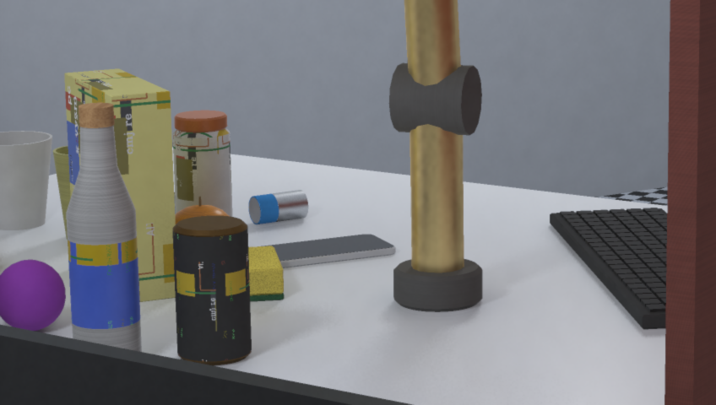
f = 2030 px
- Between the phone at (332,250) and the ball at (30,294), which is further from where the shot was taken?
- The phone.
- Which has more distance from the camera: the spot at (657,348) or the spot at (225,205)?
- The spot at (225,205).
- Can you measure the battery at (278,207) to the jar at (202,160)? No need to be exact.
- About 0.2 m.
- Tell me the distance from the viewpoint to the battery at (278,207). No need to be exact.
- About 2.3 m.
- In this picture, how far from the camera is the jar at (202,160)? No need to be exact.
- About 2.1 m.
